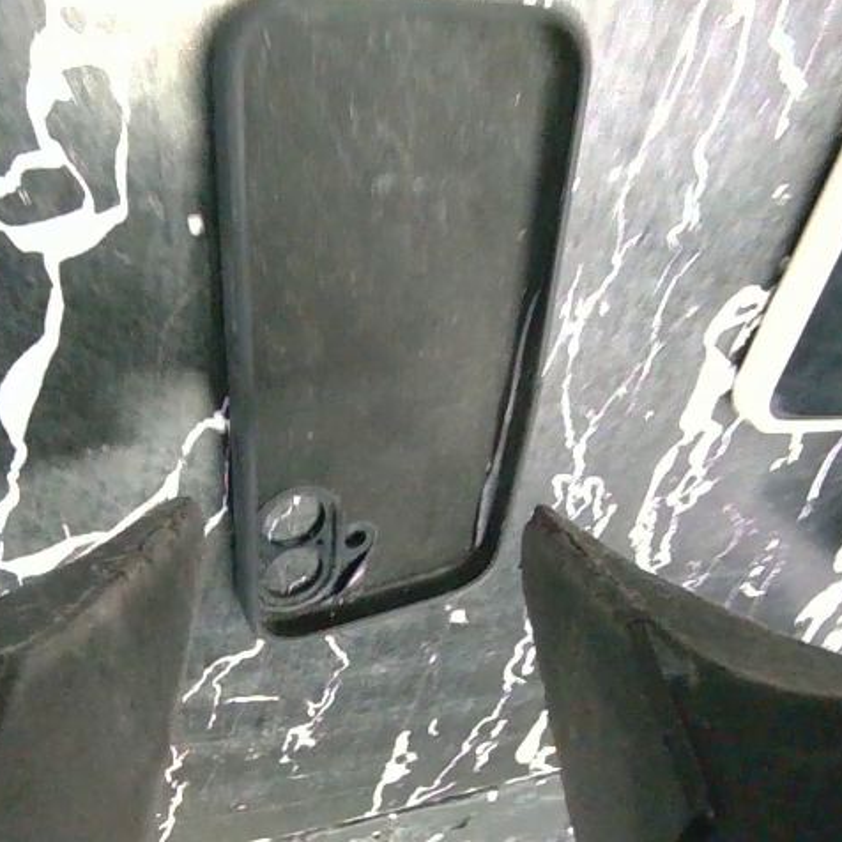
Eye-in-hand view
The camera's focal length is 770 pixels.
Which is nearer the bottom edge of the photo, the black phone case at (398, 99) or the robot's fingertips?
the robot's fingertips
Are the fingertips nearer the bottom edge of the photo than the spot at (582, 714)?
no
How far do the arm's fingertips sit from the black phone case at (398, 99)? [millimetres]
approx. 82 mm
